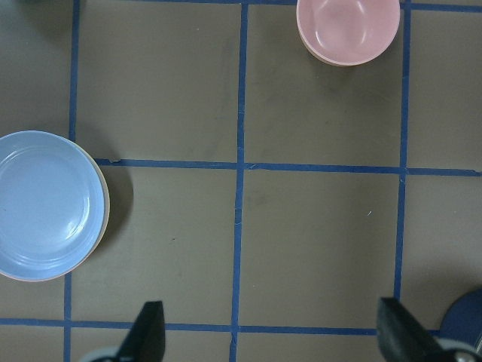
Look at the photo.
how far is the blue plate located at <54, 194> off the gripper centerline, left or right? (in inches) A rough figure will do.
It's 11 in left.
Estimate the distance from the camera to the blue plate located at <54, 194>. (in inches) A rough figure will do.
Roughly 20 in from the viewpoint.
